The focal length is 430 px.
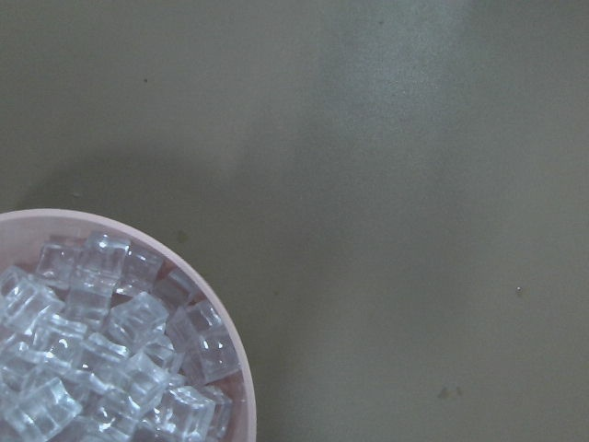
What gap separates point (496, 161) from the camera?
30.1 cm

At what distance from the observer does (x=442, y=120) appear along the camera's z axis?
11.94 inches

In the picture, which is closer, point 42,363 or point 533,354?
point 42,363

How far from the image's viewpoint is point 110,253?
0.24 m

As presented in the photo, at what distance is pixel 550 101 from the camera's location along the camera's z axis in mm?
304

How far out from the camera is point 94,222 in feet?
0.68

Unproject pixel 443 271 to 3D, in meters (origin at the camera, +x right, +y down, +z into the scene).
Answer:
(0.103, 0.036, 0.296)

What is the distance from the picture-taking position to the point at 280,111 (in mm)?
304

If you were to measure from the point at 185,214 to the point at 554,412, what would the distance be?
0.948ft

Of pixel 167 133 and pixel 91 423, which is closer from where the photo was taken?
pixel 91 423

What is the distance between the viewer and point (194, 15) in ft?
1.01

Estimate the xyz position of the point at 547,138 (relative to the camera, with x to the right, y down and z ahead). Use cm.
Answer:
(17.9, -5.8, 30.2)

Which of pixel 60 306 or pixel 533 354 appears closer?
pixel 60 306

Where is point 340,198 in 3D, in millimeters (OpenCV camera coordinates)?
(32, -15, 300)

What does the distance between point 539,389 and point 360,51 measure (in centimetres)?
26.7

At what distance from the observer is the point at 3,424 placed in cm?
21.0

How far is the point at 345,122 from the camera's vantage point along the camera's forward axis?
0.30m

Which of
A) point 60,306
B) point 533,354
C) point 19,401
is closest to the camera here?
point 19,401

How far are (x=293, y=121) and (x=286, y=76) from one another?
3.3cm

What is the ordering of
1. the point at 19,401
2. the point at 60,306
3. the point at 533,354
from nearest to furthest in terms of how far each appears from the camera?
1. the point at 19,401
2. the point at 60,306
3. the point at 533,354

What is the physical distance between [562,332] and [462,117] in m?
0.17

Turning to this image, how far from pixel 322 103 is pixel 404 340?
0.576ft

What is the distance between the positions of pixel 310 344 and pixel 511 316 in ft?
0.46
